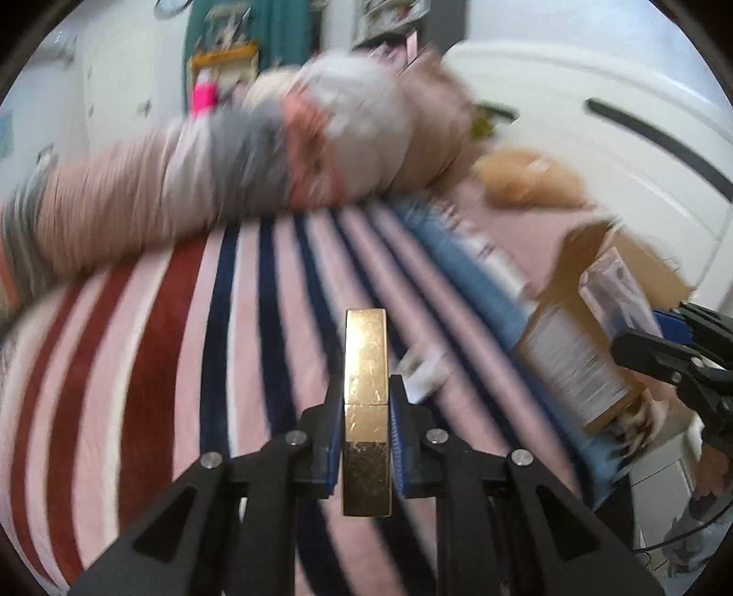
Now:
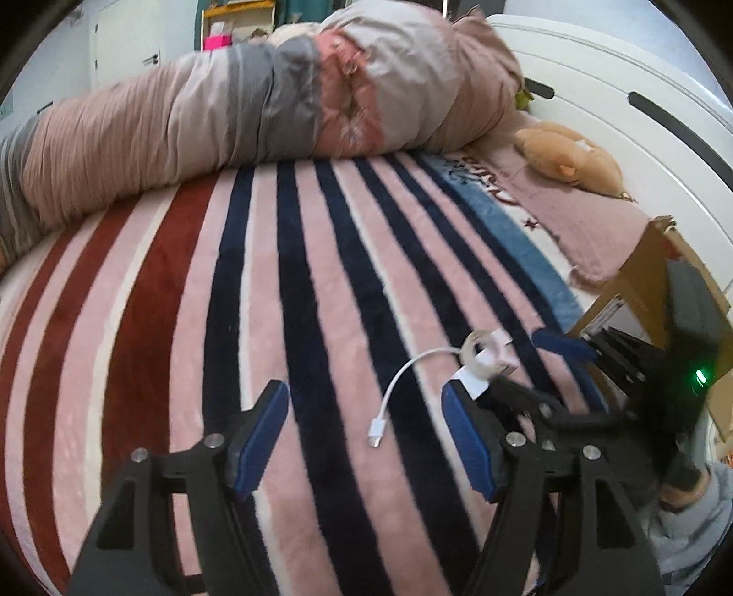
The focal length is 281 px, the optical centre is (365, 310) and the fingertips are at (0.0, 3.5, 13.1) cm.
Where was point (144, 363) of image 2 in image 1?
[154, 389]
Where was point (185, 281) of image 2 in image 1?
[185, 325]
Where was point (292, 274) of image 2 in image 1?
[269, 316]
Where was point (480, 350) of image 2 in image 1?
[419, 364]
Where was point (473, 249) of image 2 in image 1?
[426, 282]
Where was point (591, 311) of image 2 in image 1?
[531, 322]
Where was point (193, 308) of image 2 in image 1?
[192, 345]
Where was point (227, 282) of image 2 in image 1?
[218, 325]
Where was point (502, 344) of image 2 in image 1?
[439, 358]
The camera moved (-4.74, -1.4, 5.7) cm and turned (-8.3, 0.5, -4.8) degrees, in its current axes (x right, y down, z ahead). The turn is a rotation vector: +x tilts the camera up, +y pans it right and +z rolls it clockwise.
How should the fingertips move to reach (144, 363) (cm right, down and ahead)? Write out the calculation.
Match in image 1: (154, 389)
Lens distortion: too large to triangulate
Estimated depth ≈ 18.1 cm
Right of the camera ≈ -18.7 cm
Down from the camera ≈ 4.6 cm
Offset = (right, down, depth) - fingertips = (-18.7, 4.6, 18.1) - (0.0, 3.5, 13.1) = (-18.7, 1.1, 5.0) cm
Between the fingers? no
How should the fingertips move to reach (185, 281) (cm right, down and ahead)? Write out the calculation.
Match in image 1: (185, 325)
Lens distortion: too large to triangulate
Estimated depth ≈ 24.5 cm
Right of the camera ≈ -18.5 cm
Down from the camera ≈ -2.9 cm
Offset = (right, down, depth) - fingertips = (-18.5, -2.9, 24.5) - (0.0, 3.5, 13.1) = (-18.5, -6.4, 11.4) cm
Between the fingers? no
